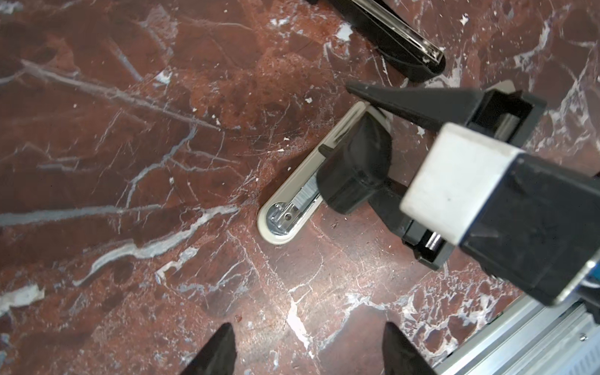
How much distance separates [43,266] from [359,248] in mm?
251

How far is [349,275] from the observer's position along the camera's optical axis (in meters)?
0.239

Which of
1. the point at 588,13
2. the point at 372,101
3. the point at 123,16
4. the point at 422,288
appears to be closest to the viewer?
the point at 372,101

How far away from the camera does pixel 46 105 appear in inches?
7.52

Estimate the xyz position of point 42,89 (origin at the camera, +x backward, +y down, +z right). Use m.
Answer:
(-0.191, -0.066, -0.188)

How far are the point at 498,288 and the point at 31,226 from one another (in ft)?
1.461

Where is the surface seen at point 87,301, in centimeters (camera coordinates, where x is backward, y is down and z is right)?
(-19.0, 8.0, -15.9)

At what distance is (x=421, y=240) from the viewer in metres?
0.148

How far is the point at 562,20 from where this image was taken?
334 mm

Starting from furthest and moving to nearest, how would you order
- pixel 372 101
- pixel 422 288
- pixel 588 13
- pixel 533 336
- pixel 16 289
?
1. pixel 588 13
2. pixel 533 336
3. pixel 422 288
4. pixel 16 289
5. pixel 372 101

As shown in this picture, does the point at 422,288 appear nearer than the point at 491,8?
Yes

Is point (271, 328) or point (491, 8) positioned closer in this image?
point (271, 328)

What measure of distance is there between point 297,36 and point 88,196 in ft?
0.710

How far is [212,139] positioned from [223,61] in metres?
0.065

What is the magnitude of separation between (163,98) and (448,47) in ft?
0.996

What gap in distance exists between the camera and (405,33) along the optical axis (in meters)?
0.244

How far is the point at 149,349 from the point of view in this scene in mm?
197

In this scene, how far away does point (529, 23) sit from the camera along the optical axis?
318 millimetres

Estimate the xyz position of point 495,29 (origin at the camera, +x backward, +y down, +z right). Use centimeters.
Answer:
(-30.4, -18.1, 24.2)

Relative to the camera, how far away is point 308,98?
0.241 metres

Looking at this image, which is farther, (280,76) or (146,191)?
(280,76)

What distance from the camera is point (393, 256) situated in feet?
0.826

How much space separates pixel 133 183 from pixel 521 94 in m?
0.258
